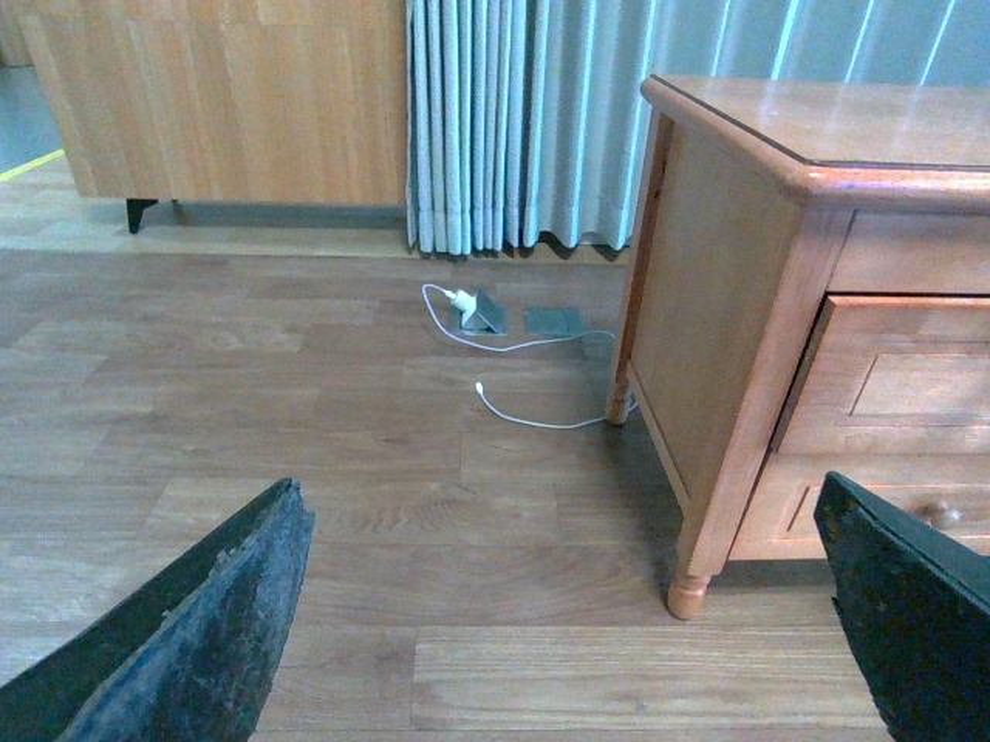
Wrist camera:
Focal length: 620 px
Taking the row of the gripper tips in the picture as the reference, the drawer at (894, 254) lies above it.
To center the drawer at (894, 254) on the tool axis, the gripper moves 27.3 centimetres to the right and 7.2 centimetres down.
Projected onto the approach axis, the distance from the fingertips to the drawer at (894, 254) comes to 33.9 centimetres.
